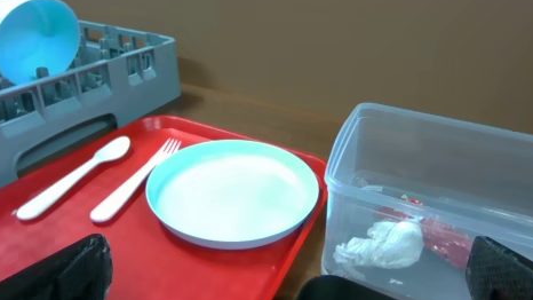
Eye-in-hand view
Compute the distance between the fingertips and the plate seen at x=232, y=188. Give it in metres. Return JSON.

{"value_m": 0.334}

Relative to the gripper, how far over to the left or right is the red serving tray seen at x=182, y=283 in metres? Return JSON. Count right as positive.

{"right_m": -0.088}

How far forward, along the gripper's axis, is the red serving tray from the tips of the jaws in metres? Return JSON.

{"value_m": 0.145}

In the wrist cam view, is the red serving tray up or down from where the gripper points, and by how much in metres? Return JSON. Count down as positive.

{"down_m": 0.178}

